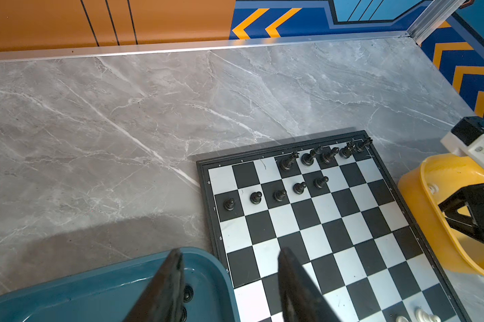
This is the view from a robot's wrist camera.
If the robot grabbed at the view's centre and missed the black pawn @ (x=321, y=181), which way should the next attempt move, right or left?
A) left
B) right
B)
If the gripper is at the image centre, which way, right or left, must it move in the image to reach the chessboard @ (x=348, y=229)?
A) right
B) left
A)
